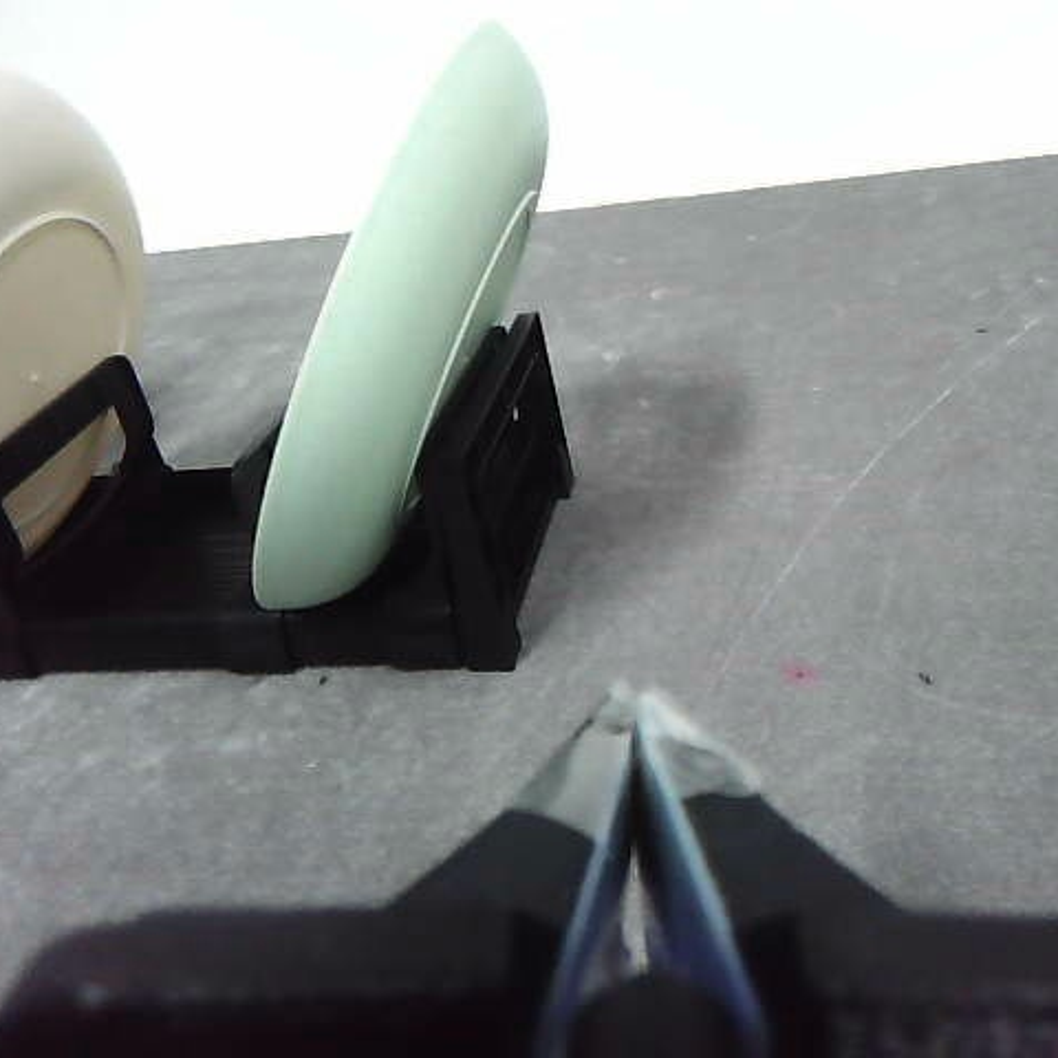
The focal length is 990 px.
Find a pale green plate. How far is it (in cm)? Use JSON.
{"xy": [389, 355], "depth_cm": 24.2}
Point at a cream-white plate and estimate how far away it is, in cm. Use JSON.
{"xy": [14, 309], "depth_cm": 32.7}
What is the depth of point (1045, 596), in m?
0.319
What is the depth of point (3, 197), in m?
0.305
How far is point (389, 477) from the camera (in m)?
0.267
